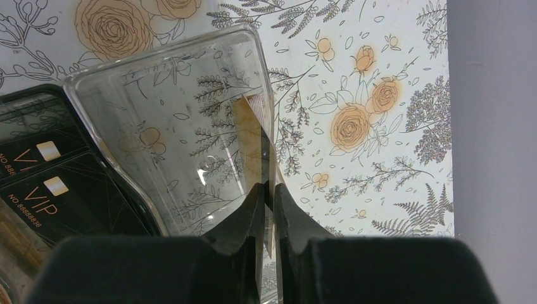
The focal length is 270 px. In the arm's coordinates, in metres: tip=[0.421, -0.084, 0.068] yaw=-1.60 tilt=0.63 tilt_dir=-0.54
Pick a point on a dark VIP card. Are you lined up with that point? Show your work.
Dark VIP card: at (34, 150)
Going straight down, the gripper lands at: (241, 153)
Gap right in the picture ≈ -0.123 m
Gap up in the picture ≈ 0.018 m
Picture right, in the arm's axes = (cos(yaw), sin(yaw)) = (cos(-1.60), sin(-1.60)) = (-0.029, -1.000)
Picture up, in the arm's axes = (-sin(yaw), cos(yaw)) = (1.000, -0.029)
Move = gap right × picture right + gap up × picture up = -0.123 × (-0.029, -1.000) + 0.018 × (1.000, -0.029) = (0.022, 0.122) m
New position = tip + move = (0.421, -0.084) + (0.022, 0.122) = (0.443, 0.038) m
Length of the move = √(0.022² + 0.122²) = 0.124 m
Lined up (within 0.02 m)? 0.124 ≥ 0.02, so no
